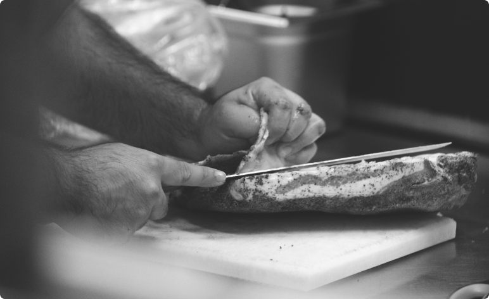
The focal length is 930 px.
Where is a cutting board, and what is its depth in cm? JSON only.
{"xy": [288, 244], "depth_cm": 96.2}
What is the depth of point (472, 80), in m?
1.440
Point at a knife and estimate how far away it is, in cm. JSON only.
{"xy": [330, 162], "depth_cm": 101.7}
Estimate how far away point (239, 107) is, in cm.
106.1
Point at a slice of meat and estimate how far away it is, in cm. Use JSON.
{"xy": [336, 183], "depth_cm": 96.5}
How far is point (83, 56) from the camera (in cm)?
122.1
